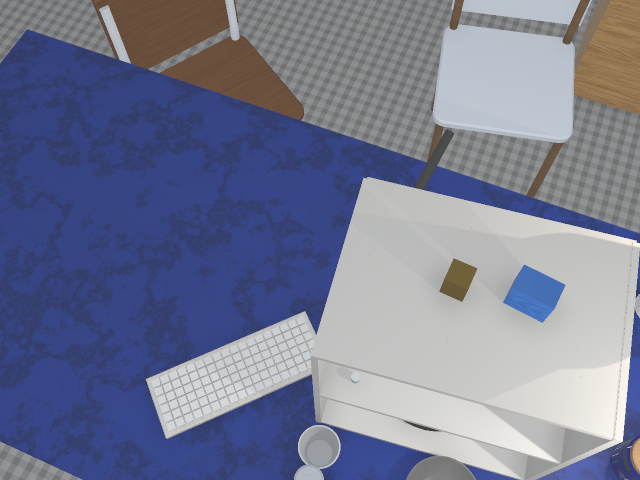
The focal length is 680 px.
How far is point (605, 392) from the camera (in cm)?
92.0
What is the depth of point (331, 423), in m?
1.354
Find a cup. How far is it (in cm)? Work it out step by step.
Location: (319, 446)
Edges: (299, 440), (339, 452)
Apparent size = √((339 − 299)² + (452 − 440)²) = 42 px
True size ≈ 8.1 cm
Distance = focal length × true size / apparent size = 680 × 8.1 / 42 = 131.1 cm
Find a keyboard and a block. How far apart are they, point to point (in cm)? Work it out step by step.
Keyboard: pixel (233, 375), depth ≈ 139.2 cm
Block: pixel (534, 293), depth ≈ 92.2 cm
Difference in the image plane ≈ 51.2 cm
Depth difference = 139.2 − 92.2 = 47.0 cm
Total distance = √(difference in the image plane² + depth difference²) = √(51.2² + 47.0²) = 69.5 cm
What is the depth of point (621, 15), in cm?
234.4
